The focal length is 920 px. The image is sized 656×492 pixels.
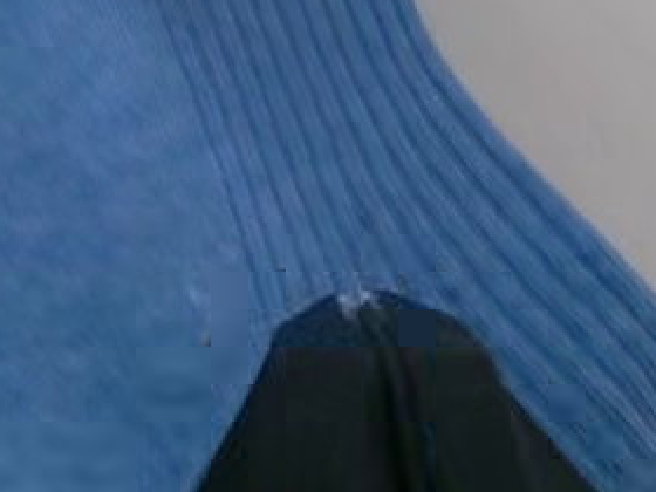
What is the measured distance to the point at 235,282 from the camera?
0.373 ft

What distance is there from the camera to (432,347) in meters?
0.080

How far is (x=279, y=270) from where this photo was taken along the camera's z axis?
0.375 ft

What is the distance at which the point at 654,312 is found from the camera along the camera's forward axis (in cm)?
10.9

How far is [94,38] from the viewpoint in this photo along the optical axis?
136mm

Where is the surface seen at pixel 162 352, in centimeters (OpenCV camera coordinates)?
(-2.0, 1.3, 10.9)

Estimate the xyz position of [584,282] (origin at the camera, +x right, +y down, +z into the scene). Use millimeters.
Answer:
(30, 4, 111)

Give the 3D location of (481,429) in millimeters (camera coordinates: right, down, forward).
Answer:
(11, 14, 69)

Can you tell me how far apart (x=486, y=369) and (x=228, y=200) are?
53mm

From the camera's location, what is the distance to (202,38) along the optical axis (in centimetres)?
13.4

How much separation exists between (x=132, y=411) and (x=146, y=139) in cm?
4.0

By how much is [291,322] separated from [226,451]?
0.033 meters

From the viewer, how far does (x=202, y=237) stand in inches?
4.61

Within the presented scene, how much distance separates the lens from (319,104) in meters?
0.126

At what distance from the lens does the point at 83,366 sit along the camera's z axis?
108 mm
